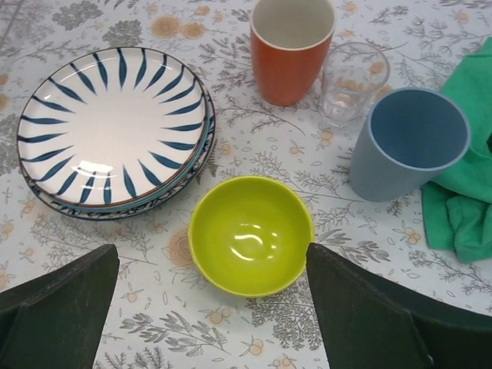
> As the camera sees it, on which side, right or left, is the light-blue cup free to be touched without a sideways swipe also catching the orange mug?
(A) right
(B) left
(A)
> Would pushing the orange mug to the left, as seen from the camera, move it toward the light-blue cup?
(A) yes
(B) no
(B)
